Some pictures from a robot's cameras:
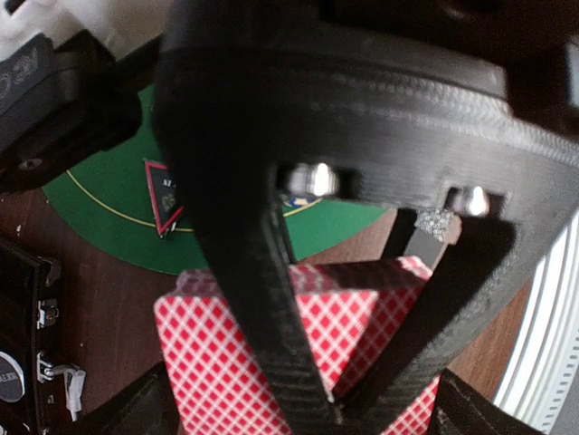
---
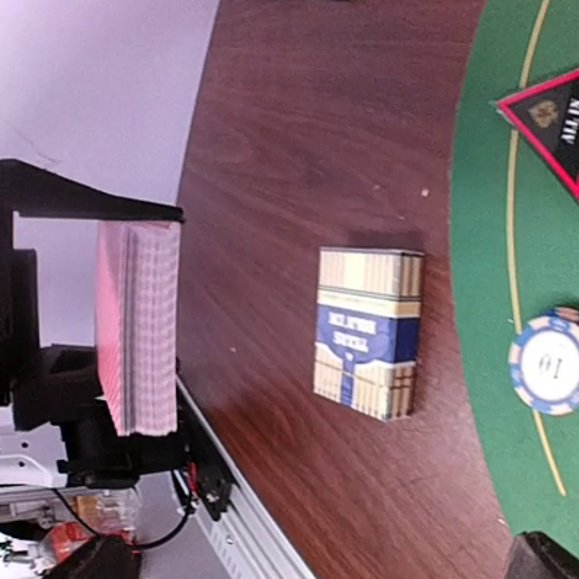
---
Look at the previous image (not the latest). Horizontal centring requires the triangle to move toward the right.
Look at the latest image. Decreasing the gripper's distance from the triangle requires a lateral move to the right.
